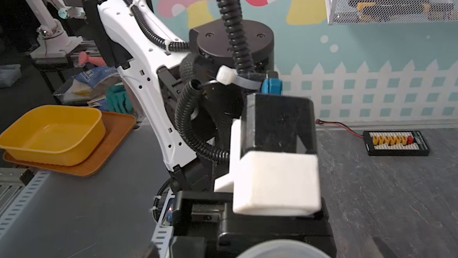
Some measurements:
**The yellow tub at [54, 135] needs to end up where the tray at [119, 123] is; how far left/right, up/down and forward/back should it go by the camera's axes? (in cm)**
right by 17.6 / up by 3.1 / forward by 3.2

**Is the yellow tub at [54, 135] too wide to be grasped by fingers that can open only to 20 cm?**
Yes

